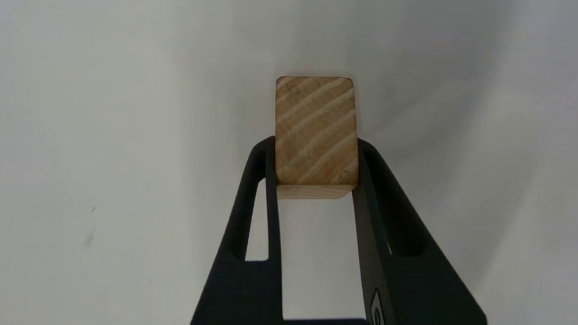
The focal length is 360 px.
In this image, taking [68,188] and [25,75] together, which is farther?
[68,188]

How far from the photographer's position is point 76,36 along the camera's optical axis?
130mm

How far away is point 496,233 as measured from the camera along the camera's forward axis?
5.67 inches

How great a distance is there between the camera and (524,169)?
0.417 feet

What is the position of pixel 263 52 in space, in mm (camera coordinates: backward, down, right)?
(-122, -38, -9)

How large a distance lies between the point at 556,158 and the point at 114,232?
198 mm

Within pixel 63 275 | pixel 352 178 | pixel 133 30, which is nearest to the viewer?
pixel 352 178

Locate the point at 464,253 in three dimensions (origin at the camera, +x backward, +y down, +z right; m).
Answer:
(-0.152, 0.039, 0.076)

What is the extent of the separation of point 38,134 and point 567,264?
0.770 ft

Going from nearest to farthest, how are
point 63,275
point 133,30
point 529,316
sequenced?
point 133,30
point 529,316
point 63,275

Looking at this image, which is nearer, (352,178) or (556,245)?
(352,178)

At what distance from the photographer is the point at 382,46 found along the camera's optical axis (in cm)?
11.4

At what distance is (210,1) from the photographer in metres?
0.12

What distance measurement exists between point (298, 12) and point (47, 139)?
12.6cm

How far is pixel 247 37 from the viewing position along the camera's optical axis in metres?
0.12

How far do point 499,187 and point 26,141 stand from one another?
7.95 inches

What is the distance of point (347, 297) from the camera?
0.587ft

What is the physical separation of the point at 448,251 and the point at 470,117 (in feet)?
0.21

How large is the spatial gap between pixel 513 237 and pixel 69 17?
0.624 feet

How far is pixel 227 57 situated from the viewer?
12.5 cm

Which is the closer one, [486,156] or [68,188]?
[486,156]

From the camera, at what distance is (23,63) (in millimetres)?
140

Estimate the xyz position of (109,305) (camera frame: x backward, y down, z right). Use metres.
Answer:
(-0.220, 0.090, -0.112)
